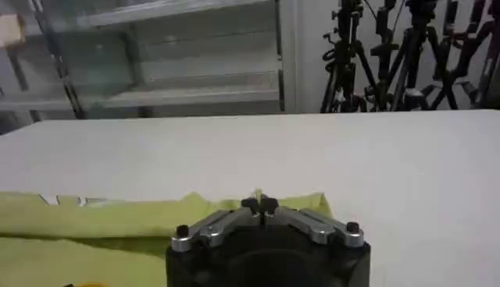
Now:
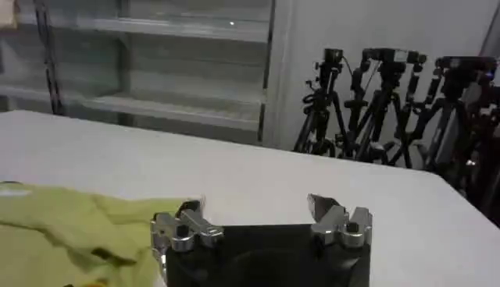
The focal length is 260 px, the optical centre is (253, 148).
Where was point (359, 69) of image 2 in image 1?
[384, 7]
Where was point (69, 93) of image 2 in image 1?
[86, 96]
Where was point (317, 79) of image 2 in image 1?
[336, 31]
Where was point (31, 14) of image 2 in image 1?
[35, 24]
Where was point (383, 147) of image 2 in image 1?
[421, 93]
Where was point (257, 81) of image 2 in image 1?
[270, 46]
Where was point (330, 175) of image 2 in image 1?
[367, 133]
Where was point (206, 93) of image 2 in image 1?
[220, 70]
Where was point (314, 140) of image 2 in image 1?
[342, 99]
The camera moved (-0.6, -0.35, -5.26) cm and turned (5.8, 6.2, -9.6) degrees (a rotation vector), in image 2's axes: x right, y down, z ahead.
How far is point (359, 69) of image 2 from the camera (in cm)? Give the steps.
Match in image 1: (384, 7)
Lens distortion: small
Corrected for the turn = (384, 7) rotated by (-5.8, -6.2, 9.6) degrees = (363, 64)
Shift in y = 64 - 69 = -5 px, too small to triangulate
Depth by eye ≈ 109.4 cm
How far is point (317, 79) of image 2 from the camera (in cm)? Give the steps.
Match in image 1: (336, 31)
Lens distortion: small
Corrected for the turn = (336, 31) rotated by (-5.8, -6.2, 9.6) degrees = (318, 76)
Shift in y = 76 - 79 = -3 px, too small to triangulate
Depth by eye ≈ 118.3 cm
